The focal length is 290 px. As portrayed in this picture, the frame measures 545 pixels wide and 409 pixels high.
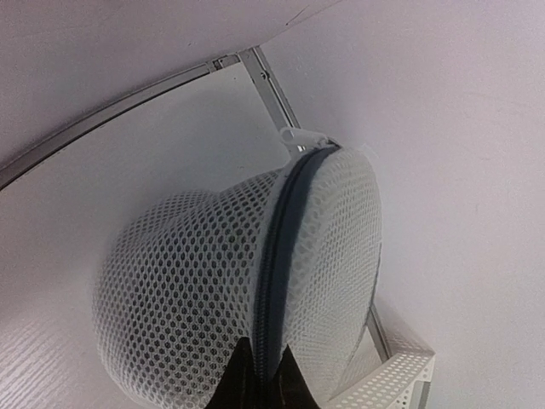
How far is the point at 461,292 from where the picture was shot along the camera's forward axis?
13.40 inches

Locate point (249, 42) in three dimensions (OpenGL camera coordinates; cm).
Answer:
(-1.6, 16.0, -26.6)

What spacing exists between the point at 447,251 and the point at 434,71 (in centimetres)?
22.6

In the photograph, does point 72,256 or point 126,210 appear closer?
point 72,256

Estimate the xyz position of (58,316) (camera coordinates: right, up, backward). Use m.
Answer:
(-0.136, -0.076, -0.146)

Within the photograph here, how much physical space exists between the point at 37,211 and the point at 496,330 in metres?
0.577

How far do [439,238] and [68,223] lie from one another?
38.5 cm

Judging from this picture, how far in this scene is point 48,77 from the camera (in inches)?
3.40

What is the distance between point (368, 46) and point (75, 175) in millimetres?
280

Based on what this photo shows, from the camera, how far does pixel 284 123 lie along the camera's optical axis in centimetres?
32.2

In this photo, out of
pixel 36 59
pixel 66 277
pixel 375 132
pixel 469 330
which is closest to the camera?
pixel 36 59

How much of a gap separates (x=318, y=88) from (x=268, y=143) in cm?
9.2

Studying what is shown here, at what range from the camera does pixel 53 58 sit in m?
0.077

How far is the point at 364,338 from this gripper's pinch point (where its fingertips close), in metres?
0.386

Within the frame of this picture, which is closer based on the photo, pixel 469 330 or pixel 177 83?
pixel 177 83

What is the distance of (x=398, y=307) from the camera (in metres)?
0.431

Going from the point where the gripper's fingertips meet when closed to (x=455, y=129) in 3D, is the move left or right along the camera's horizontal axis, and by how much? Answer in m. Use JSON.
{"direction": "right", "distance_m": 0.191}

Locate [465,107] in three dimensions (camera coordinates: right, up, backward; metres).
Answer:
(0.193, 0.089, -0.226)

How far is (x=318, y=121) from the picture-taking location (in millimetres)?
337

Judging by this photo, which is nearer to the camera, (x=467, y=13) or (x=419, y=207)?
(x=467, y=13)

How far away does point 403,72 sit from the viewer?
246mm

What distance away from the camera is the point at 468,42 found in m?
0.189

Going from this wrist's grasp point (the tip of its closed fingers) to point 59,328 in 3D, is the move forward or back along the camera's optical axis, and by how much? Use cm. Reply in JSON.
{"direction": "forward", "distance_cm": 5.2}

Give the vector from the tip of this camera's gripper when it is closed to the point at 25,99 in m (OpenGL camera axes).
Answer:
(-0.098, 0.094, 0.007)

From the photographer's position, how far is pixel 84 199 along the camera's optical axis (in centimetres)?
16.9

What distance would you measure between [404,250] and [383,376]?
221mm

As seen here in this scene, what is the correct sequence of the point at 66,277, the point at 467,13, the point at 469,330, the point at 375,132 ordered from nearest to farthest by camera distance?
the point at 66,277 < the point at 467,13 < the point at 375,132 < the point at 469,330
